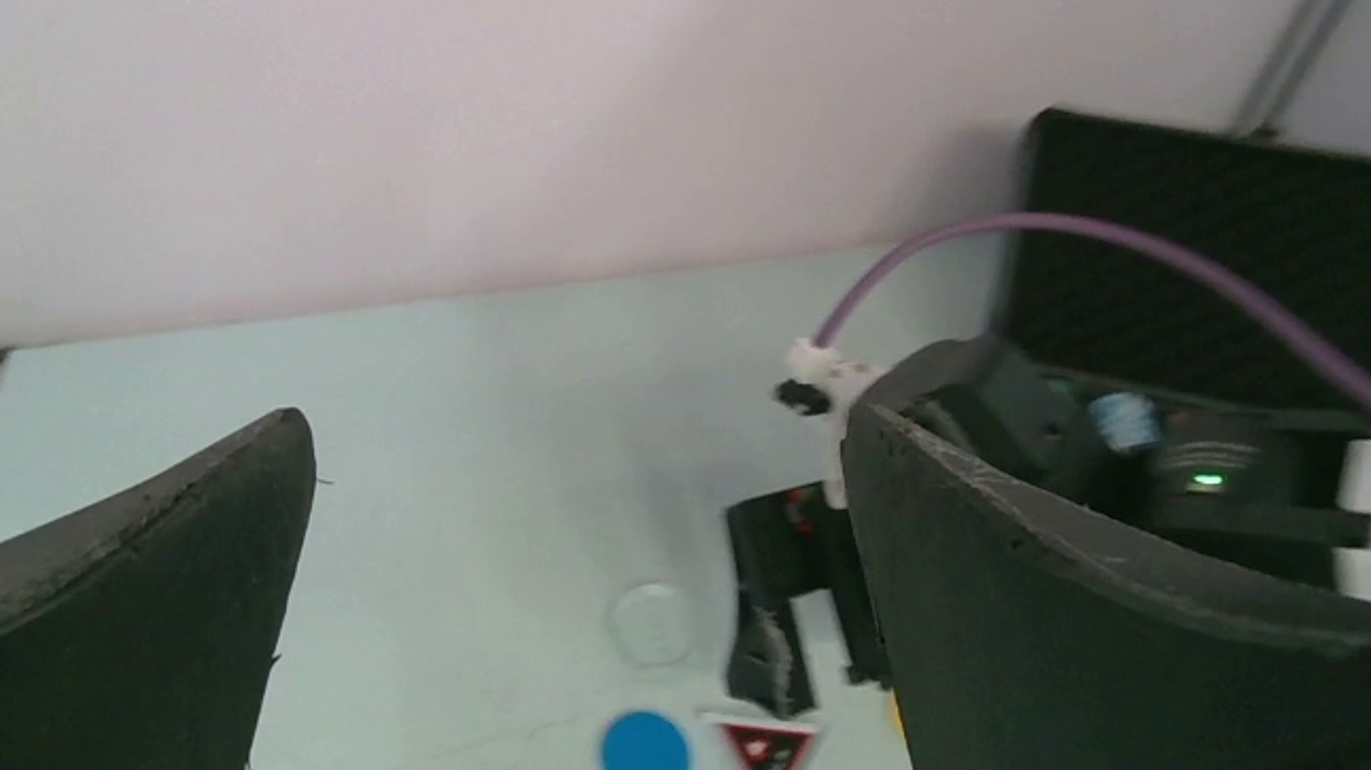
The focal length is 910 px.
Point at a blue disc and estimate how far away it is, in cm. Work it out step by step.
Position in the image: (639, 745)
Endpoints: (601, 758), (688, 758)
Apparent size = 688 − 601 = 87 px
Actual size ≈ 4.9 cm
Depth = focal length × actual size ÷ apparent size = 910 × 4.9 ÷ 87 = 51.3 cm
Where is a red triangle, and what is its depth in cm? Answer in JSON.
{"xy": [771, 745], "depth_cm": 51.7}
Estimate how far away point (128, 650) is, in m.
0.089
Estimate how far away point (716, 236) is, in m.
0.832
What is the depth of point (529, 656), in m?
0.557
